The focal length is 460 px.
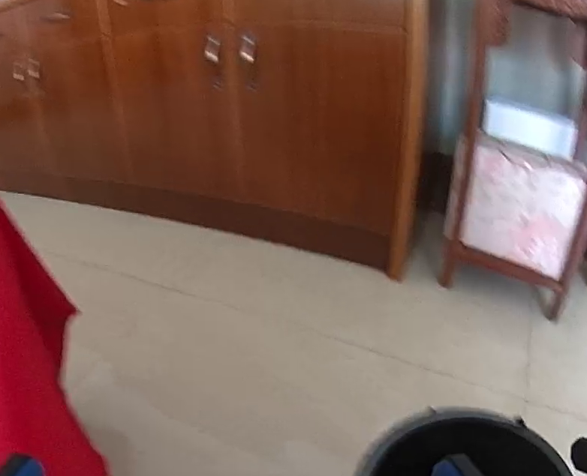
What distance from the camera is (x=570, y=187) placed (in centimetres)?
82.3

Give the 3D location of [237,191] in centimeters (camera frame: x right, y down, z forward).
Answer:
(-13.8, -11.9, 114.9)

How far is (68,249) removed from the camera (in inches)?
46.49

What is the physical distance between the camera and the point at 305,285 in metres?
1.036

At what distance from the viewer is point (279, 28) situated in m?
0.898

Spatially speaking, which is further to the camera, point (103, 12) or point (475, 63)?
point (103, 12)

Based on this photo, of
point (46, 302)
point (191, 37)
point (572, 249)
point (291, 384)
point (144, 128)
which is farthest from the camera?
point (144, 128)

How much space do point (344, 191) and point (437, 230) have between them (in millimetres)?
399

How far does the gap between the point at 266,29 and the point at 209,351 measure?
680 millimetres

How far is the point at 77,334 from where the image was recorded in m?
0.871

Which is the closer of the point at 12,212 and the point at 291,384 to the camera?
the point at 291,384

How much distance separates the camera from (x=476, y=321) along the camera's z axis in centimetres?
93.4

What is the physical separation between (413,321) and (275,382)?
337 millimetres

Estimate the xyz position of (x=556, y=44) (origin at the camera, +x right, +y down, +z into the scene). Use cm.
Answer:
(70.1, -54.3, 99.6)

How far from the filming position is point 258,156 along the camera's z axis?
3.522 ft

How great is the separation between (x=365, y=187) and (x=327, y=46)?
12.31 inches

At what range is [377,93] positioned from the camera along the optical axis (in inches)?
34.80

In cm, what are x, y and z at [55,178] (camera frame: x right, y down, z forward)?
(-81.1, -23.6, 143.8)

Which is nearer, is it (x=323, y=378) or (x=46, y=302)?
(x=46, y=302)

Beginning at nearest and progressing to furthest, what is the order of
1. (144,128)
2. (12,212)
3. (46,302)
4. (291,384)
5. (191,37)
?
1. (46,302)
2. (291,384)
3. (191,37)
4. (144,128)
5. (12,212)

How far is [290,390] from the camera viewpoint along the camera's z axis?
2.493 ft

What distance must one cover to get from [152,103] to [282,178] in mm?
397

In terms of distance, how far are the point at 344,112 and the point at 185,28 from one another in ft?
1.383
